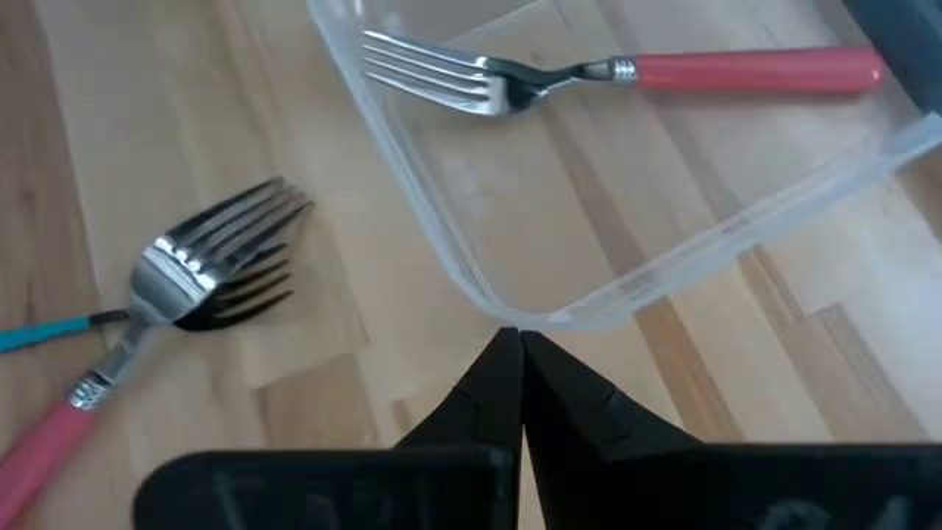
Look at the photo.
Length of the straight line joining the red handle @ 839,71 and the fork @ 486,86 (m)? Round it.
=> Approx. 0.14 m
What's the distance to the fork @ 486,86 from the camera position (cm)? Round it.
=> Approx. 18 cm
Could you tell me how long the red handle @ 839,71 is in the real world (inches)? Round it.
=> Approx. 4 in
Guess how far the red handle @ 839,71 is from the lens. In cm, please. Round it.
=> Approx. 18 cm
